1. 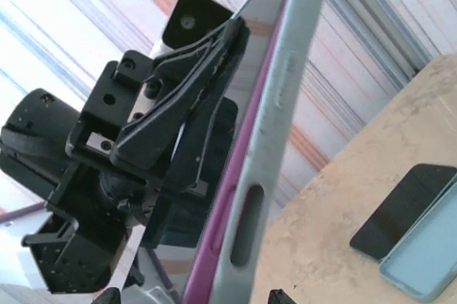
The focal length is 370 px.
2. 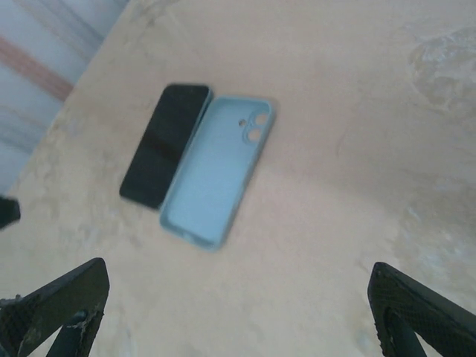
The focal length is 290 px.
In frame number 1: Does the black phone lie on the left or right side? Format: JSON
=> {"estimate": "right"}
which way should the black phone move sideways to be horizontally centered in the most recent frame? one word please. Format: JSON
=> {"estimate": "right"}
